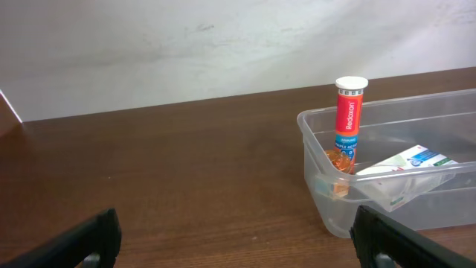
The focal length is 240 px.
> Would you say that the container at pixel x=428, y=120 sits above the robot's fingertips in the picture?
Yes.
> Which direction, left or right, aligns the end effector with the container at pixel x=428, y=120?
To line up with the container at pixel x=428, y=120, the gripper must shift right.
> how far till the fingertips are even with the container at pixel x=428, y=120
Moving straight along its axis, the tool tip reaches the level of the container at pixel x=428, y=120 after 23.4 cm.
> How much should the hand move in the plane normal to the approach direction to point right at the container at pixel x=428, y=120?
The in-plane displacement from the gripper axis to the container at pixel x=428, y=120 amounts to 26.2 cm to the right and 5.5 cm down.
